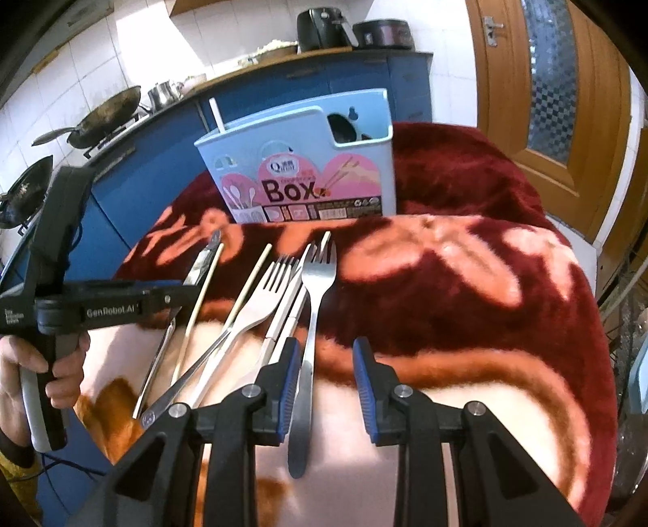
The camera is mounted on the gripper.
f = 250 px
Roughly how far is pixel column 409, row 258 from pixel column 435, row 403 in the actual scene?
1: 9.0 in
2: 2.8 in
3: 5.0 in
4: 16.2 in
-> 3
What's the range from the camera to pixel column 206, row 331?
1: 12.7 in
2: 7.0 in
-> 2
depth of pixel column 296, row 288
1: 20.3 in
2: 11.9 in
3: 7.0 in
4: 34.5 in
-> 3
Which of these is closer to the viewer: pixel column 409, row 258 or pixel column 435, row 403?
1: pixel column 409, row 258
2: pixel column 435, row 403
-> 2
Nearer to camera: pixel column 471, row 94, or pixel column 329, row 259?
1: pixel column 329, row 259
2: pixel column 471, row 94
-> 1
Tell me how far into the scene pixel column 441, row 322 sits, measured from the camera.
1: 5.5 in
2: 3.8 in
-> 1
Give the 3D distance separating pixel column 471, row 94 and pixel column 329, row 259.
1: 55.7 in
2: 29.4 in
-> 1
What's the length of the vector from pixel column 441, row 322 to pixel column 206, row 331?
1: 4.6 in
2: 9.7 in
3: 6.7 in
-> 3
